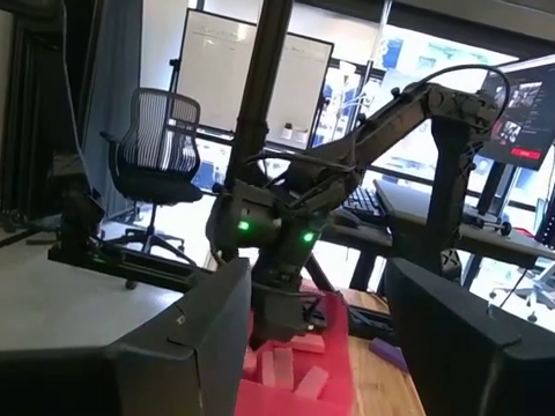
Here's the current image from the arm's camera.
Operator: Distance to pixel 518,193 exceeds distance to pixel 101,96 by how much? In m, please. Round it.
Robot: 1.0 meters
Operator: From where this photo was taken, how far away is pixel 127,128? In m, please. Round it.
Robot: 2.6 meters
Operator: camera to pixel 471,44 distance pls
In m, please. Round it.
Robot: 3.1 meters
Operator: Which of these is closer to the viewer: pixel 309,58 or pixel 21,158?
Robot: Pixel 21,158
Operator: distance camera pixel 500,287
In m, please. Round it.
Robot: 3.2 meters
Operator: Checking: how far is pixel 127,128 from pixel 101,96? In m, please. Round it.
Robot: 0.3 meters
